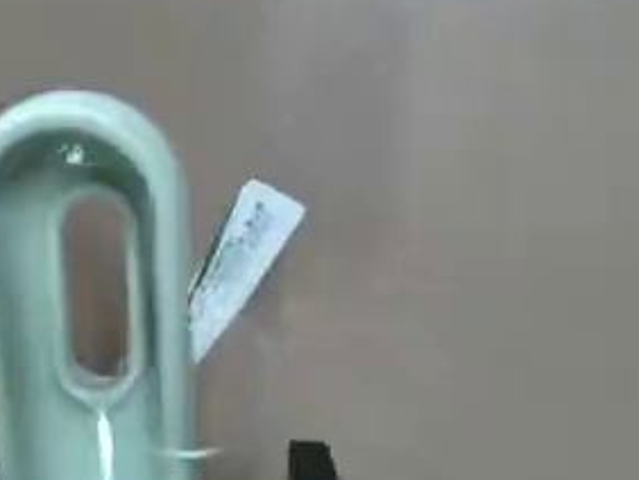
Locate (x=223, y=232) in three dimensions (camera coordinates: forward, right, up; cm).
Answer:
(20.9, -2.3, 0.2)

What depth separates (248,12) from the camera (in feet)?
0.677

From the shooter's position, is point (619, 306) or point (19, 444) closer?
point (19, 444)

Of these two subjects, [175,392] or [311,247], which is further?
[311,247]

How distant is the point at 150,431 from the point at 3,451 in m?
0.025

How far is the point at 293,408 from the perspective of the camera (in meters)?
0.214

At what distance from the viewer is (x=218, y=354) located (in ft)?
0.693

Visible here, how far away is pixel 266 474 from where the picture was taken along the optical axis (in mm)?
214

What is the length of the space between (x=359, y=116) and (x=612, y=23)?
6.3 centimetres

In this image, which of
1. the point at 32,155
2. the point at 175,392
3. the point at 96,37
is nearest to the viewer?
the point at 32,155

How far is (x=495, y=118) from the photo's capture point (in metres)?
0.213

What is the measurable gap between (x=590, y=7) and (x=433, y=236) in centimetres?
6.5

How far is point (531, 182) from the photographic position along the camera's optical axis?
0.704 ft

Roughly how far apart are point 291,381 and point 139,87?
0.260ft

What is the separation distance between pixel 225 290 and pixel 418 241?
4.7 centimetres

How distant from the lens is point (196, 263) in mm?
210

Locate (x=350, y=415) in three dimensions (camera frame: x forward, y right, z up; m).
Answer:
(0.215, 0.007, -0.042)

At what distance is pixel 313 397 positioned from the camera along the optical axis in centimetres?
21.4

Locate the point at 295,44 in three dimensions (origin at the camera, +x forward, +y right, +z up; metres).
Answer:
(0.208, -0.006, 0.047)

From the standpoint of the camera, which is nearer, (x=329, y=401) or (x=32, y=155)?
(x=32, y=155)

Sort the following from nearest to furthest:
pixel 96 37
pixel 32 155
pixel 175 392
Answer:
pixel 32 155 < pixel 175 392 < pixel 96 37

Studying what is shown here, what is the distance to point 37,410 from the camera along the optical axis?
13.7cm

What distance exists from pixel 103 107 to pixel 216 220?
0.329ft
